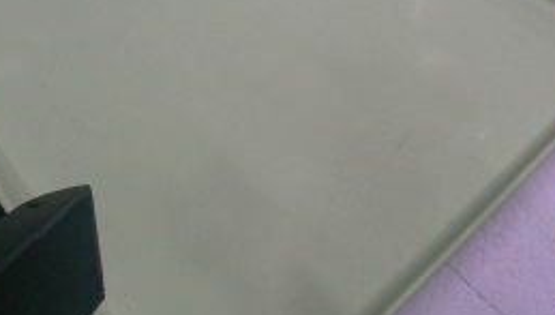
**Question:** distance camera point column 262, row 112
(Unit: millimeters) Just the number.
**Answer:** 211

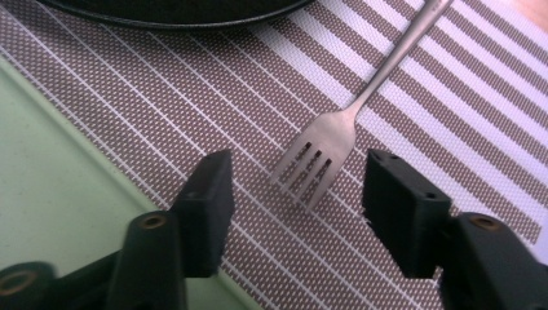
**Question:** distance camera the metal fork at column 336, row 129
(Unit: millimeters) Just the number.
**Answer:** 129

